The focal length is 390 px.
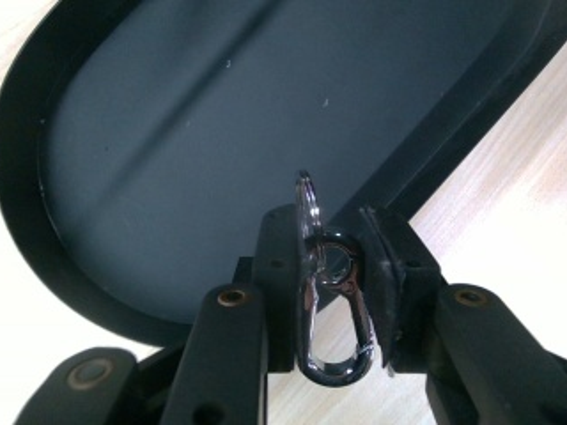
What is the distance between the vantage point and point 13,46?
0.166 m

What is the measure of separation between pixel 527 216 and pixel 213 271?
0.162m

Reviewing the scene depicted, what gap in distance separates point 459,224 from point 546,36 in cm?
10.3

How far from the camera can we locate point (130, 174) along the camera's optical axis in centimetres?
17.4

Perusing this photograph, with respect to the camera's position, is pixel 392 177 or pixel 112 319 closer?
pixel 112 319

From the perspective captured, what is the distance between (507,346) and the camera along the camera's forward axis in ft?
0.195

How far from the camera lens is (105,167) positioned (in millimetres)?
172

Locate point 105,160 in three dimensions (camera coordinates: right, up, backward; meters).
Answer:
(-0.079, 0.023, -0.172)

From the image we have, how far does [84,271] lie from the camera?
0.173 metres

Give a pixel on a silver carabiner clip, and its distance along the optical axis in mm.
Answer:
(332,307), 186 mm

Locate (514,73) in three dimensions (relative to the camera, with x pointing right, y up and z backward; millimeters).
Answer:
(116, 70, -188)

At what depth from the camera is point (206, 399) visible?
5.0cm

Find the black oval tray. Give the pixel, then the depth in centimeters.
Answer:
[25,231], 15.1 centimeters

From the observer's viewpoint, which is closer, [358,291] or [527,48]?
[358,291]

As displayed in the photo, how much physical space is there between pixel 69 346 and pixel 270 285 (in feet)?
0.468

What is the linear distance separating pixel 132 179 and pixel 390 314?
13.5cm

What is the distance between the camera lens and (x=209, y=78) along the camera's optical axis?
17.5 centimetres

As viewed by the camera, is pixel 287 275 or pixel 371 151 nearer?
pixel 287 275

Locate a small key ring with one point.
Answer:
[305, 208]

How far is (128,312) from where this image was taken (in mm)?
173
